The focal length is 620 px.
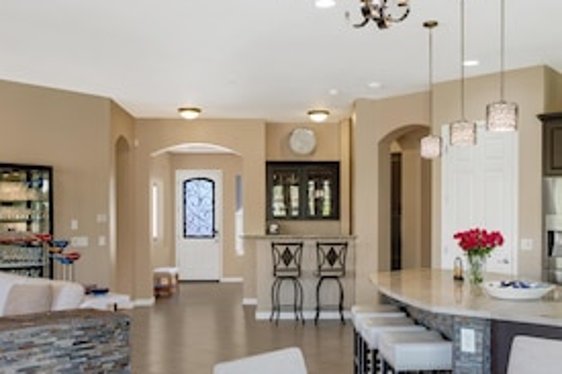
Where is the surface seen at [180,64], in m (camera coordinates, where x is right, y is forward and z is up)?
(-1.01, 6.50, 1.24)

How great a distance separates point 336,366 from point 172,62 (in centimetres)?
341

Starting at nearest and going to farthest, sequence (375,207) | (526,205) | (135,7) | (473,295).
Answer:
(473,295) → (135,7) → (526,205) → (375,207)

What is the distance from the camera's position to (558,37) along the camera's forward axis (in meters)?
5.34

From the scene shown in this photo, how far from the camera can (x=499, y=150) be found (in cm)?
668

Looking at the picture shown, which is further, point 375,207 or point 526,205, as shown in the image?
point 375,207

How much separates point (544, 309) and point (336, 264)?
5108mm

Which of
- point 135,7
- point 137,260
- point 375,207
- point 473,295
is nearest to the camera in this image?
point 473,295

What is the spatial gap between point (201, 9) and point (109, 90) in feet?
11.2

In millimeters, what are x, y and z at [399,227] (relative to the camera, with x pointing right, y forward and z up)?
(1966, 10160, -691)

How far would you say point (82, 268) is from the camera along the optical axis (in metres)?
7.86

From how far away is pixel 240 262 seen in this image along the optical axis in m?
12.7

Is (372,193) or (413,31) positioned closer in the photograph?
(413,31)

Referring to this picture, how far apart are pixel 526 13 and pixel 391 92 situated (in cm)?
312

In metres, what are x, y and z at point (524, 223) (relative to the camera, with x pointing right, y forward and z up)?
(2.56, 6.42, -0.40)

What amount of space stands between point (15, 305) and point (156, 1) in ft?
7.64

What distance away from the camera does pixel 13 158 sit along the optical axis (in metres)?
7.27

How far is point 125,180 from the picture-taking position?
977 cm

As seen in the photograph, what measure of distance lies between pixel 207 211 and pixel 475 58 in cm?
803

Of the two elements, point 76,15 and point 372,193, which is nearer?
point 76,15

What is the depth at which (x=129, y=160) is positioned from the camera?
987 centimetres

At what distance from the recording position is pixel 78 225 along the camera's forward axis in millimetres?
7788

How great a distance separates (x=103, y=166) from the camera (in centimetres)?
809
